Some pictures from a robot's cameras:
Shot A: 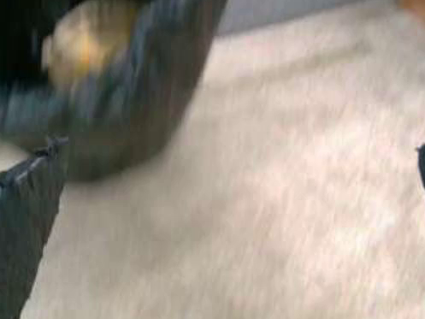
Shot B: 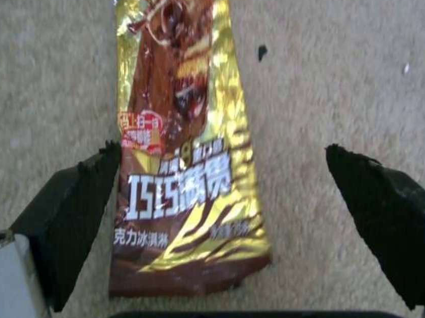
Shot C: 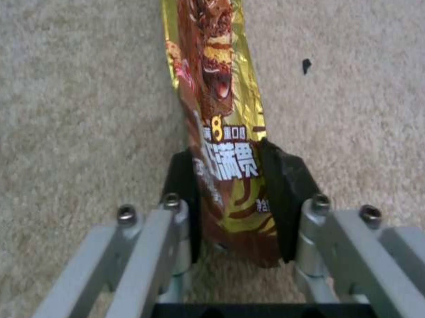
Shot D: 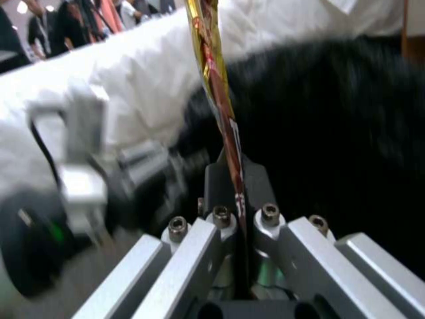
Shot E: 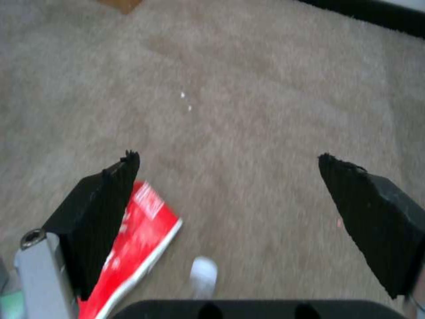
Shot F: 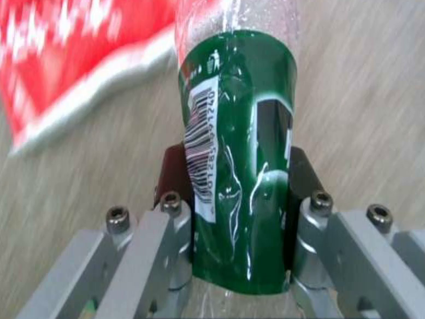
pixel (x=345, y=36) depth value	22.3 cm
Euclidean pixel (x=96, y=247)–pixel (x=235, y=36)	6.9 cm
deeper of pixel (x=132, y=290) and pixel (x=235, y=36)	Pixel (x=235, y=36)
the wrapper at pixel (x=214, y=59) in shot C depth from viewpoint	12.7 cm
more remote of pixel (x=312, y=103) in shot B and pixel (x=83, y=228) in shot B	Pixel (x=312, y=103) in shot B
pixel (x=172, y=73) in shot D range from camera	54.4 cm
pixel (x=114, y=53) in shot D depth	50.0 cm
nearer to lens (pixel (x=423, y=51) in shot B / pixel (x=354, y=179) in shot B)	Pixel (x=354, y=179) in shot B
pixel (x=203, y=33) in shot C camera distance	12.9 cm
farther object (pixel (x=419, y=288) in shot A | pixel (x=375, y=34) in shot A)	Pixel (x=375, y=34) in shot A
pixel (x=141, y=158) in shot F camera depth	16.4 cm
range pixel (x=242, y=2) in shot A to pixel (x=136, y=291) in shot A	57.8 cm
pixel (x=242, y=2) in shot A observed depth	91.1 cm
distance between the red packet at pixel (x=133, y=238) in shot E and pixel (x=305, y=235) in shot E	24.3 cm
